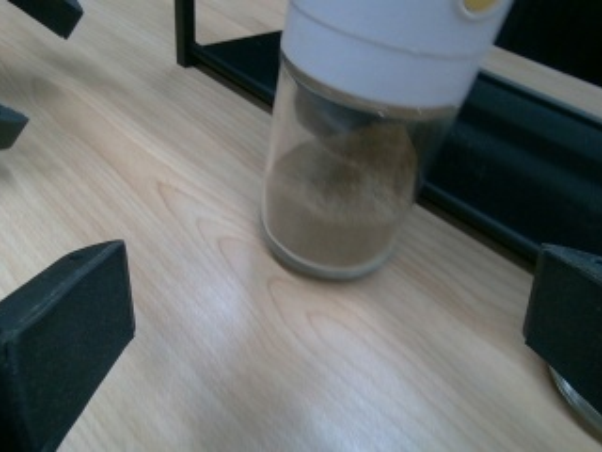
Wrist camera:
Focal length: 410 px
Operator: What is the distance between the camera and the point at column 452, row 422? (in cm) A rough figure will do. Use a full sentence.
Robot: The range from the camera to the point at column 452, row 422 is 13cm.
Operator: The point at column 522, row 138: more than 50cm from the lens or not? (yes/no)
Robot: no
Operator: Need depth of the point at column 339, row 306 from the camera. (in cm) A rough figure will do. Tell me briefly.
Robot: The point at column 339, row 306 sits 16cm from the camera.
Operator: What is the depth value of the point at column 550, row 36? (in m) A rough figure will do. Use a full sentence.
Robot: The point at column 550, row 36 has a depth from the camera of 1.71m.
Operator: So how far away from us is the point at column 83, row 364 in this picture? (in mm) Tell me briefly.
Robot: The depth of the point at column 83, row 364 is 68mm.
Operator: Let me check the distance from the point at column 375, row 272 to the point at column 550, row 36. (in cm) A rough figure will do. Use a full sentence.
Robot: The distance of the point at column 375, row 272 from the point at column 550, row 36 is about 200cm.
